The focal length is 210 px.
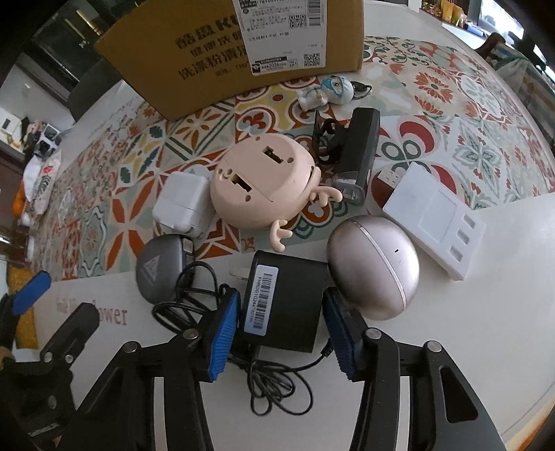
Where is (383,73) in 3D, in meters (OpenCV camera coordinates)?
(0.110, -0.179, 0.159)

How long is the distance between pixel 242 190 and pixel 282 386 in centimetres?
12.1

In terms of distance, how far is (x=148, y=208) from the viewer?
0.583 feet

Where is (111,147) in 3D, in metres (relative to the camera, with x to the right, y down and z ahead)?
(-0.270, -0.146, 0.237)

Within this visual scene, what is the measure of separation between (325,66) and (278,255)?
0.192 meters

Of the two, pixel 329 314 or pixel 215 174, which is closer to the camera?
pixel 329 314

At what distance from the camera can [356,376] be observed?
6.3cm

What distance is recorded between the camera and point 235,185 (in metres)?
0.120

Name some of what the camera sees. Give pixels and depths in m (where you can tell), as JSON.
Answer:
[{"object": "smooth black power adapter", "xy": [283, 302], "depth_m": 0.104}, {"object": "cardboard box", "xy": [222, 52]}]

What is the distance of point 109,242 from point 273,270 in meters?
0.204

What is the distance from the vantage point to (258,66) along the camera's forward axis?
0.154m

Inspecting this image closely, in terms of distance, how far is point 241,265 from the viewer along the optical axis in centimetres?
14.4

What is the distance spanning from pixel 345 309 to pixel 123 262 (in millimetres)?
205

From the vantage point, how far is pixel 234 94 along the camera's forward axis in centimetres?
18.4

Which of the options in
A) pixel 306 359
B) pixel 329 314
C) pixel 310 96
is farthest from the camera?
pixel 310 96

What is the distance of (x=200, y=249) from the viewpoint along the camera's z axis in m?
0.154

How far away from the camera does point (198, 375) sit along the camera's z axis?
0.061 m

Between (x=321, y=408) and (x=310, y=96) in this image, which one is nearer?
(x=321, y=408)
